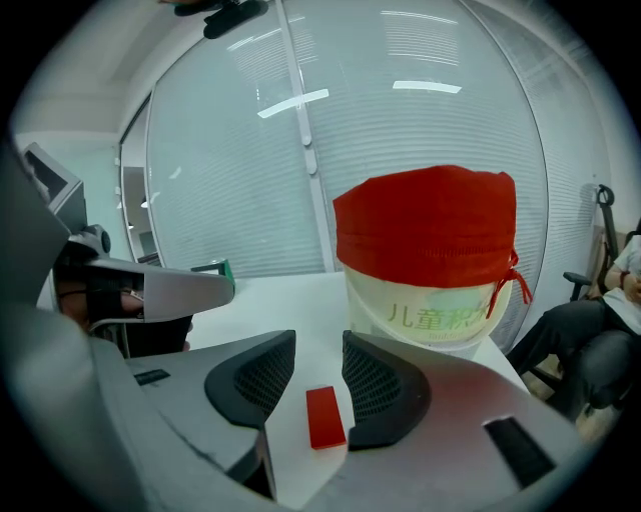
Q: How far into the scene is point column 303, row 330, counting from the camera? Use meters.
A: 0.238 m
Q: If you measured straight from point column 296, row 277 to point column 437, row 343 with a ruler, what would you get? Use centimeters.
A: 41.2 cm
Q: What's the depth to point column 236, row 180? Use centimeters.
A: 48.5 cm
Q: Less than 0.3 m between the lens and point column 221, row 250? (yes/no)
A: no
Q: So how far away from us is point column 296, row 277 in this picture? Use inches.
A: 18.4 in
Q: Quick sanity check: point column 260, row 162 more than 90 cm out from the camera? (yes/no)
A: no
